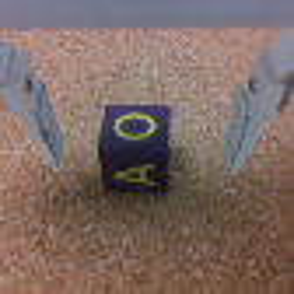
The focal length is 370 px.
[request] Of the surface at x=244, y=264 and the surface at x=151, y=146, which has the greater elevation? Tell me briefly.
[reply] Of the surface at x=244, y=264 and the surface at x=151, y=146, the surface at x=151, y=146 is higher.
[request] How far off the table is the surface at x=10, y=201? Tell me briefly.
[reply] The surface at x=10, y=201 is 0.0 in above the table.
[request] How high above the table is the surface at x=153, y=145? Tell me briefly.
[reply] Measured up from the table, the surface at x=153, y=145 is at 1.3 in.
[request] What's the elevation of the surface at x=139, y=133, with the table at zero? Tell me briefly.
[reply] The surface at x=139, y=133 is 1.3 in above the table.
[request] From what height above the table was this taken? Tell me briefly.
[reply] The lens's height over the table is 6.5 in.
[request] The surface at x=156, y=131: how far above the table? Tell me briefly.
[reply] Measured up from the table, the surface at x=156, y=131 is at 1.4 in.
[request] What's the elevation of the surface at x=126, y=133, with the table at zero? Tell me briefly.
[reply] The surface at x=126, y=133 is 1.3 in above the table.
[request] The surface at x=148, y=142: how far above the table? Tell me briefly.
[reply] Measured up from the table, the surface at x=148, y=142 is at 1.3 in.
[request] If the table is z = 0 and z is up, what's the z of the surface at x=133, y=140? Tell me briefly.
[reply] Measured up from the table, the surface at x=133, y=140 is at 1.3 in.
